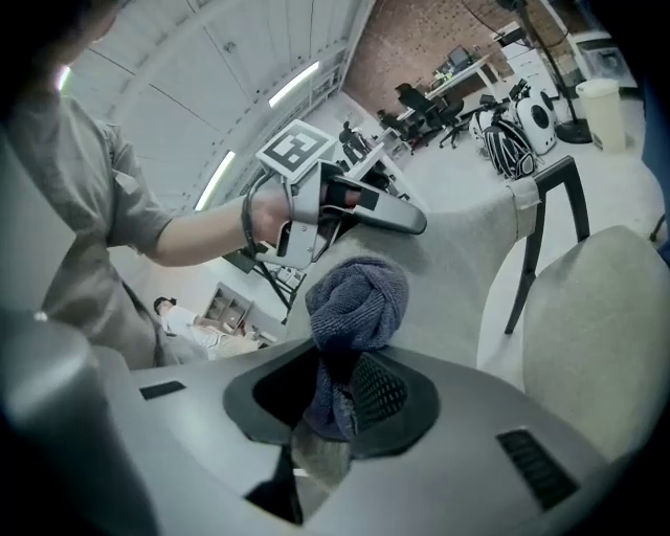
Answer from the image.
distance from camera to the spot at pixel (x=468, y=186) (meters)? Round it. about 1.16 m
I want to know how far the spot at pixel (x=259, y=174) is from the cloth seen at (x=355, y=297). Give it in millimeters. about 4764 mm
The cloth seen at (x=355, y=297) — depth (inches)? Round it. about 4 in
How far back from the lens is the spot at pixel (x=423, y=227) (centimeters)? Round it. about 15 cm
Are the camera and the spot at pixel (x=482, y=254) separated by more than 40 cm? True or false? false
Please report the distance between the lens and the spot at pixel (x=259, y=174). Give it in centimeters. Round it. about 367 cm
